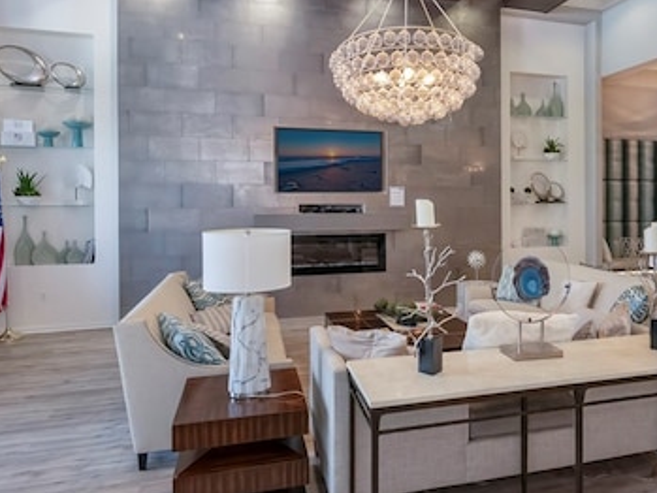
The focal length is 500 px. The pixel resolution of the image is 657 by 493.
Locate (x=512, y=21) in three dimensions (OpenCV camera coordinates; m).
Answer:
(2.65, -3.23, 6.52)

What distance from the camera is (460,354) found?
246 cm

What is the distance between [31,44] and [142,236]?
100 inches

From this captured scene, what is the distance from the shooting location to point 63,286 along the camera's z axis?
5.95 metres

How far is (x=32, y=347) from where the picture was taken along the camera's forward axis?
213 inches

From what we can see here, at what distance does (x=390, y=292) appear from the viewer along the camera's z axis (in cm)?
631

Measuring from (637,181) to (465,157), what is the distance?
11.4 ft

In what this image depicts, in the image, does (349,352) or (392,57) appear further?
(392,57)

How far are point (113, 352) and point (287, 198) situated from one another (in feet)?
7.83

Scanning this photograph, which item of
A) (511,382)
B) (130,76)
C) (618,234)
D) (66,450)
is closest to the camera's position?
(511,382)

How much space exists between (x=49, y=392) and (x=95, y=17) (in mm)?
4003

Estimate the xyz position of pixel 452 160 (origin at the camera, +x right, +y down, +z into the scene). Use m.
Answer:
(1.66, -1.15, 6.30)

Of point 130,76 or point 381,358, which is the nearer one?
point 381,358

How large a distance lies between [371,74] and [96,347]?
387 centimetres

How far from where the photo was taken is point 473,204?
253 inches

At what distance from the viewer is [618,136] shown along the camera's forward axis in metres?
7.83

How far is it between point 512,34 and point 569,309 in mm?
4279

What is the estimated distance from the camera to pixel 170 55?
565 centimetres

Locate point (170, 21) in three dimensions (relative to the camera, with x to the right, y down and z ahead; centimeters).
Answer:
(-178, -260, 560)

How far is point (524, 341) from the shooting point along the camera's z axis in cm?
255

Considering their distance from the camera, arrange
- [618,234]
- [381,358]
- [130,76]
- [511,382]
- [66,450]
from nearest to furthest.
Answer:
[511,382] → [381,358] → [66,450] → [130,76] → [618,234]

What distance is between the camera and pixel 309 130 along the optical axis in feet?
19.6

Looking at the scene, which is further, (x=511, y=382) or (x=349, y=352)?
(x=349, y=352)
